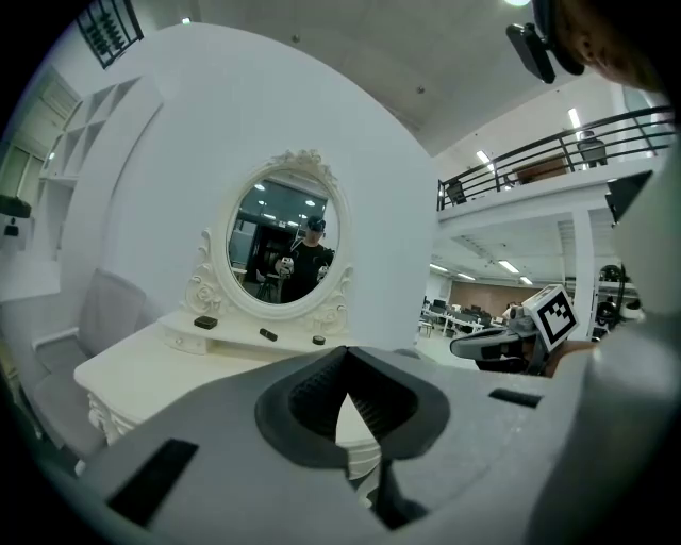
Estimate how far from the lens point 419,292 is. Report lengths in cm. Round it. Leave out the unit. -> 89
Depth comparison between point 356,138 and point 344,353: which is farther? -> point 356,138
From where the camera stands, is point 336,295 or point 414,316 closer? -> point 336,295
